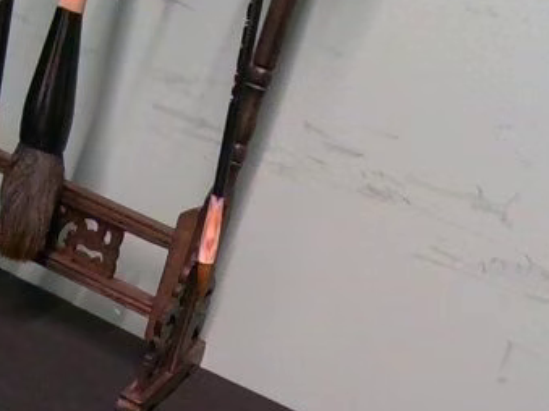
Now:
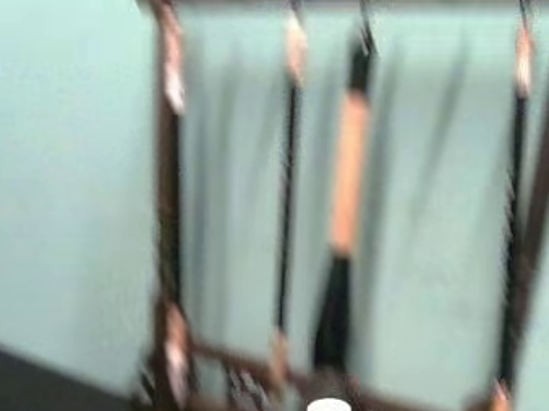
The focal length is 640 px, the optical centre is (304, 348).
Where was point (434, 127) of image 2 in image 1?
out of view
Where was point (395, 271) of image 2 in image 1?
[138, 69]
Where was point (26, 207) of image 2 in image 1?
out of view
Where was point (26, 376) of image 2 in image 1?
out of view
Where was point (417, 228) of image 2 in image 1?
[165, 25]
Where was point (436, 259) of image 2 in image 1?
[181, 65]
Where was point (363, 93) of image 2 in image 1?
out of view
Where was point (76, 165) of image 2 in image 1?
out of view
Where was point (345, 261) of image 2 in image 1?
[74, 21]
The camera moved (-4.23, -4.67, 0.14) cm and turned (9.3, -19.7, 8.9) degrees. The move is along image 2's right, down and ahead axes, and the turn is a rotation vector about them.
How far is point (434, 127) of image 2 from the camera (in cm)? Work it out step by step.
In image 1: out of view, so can't triangulate
Estimated depth ≈ 38.7 cm
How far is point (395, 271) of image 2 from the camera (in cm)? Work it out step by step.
In image 1: (138, 69)
Lens distortion: small
Without the rotation = (138, 69) rotated by (-9.3, 19.7, -8.9) degrees = (334, 203)
Disparity in y = 203 - 271 = -68 px
Pixels from centre = 203 - 348 = -145 px
Depth = (focal length · move down - pixels from centre · move ahead) / disparity = (640 · (-4.67) - (-145) · 0.14) / (-68) = (-2988.8 - (-20.3)) / (-68) = -2968.5 / (-68) = 43.7 cm
